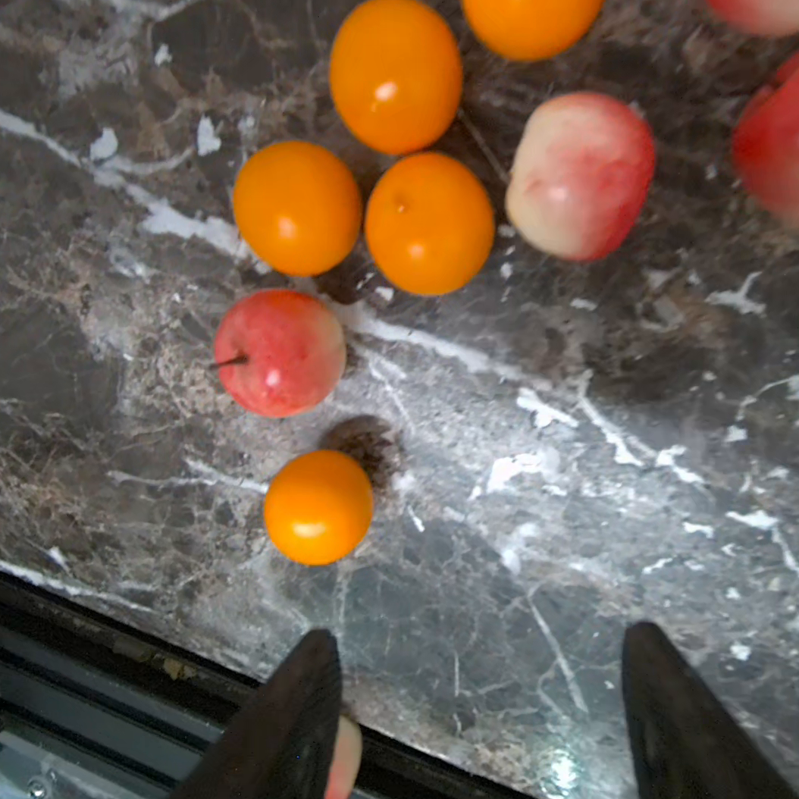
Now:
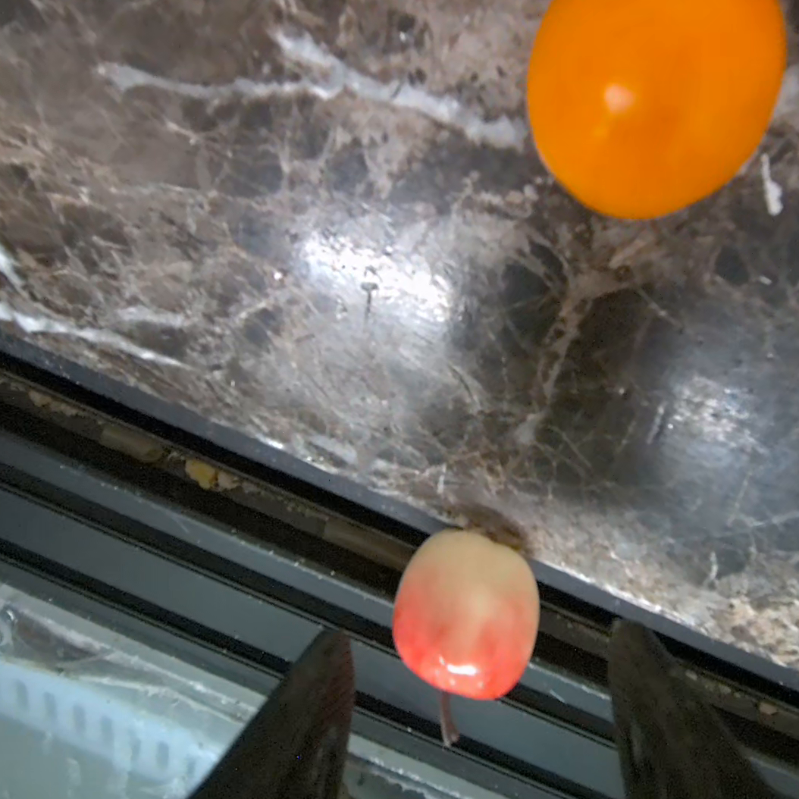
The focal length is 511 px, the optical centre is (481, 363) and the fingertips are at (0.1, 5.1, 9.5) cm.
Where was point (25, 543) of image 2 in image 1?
[64, 724]
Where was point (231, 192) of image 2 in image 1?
[171, 525]
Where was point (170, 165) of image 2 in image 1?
[142, 513]
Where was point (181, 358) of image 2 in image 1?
[151, 607]
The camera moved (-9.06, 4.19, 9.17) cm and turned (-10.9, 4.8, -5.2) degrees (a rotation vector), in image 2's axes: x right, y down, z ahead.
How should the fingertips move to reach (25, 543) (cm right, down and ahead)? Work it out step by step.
Same point in image 1: (64, 724)
Lens distortion: small, but non-square pixels can throw off triangulation
Depth ≈ 15.4 cm
Right of the camera ≈ -13.8 cm
Down from the camera ≈ 5.1 cm
Offset = (right, down, depth) − fingertips = (-13.8, 5.1, 15.4) − (0.1, 5.1, 9.5) = (-13.9, 0.0, 5.9) cm
Would closing now pinch that exact spot? no
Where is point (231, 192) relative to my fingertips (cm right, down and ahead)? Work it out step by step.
Same point in image 1: (171, 525)
Lens distortion: small, but non-square pixels can throw off triangulation
Depth ≈ 10.4 cm
Right of the camera ≈ -5.1 cm
Down from the camera ≈ -3.3 cm
Offset = (right, down, depth) − fingertips = (-5.1, -3.3, 10.4) − (0.1, 5.1, 9.5) = (-5.2, -8.4, 0.9) cm
Would closing now pinch that exact spot? no
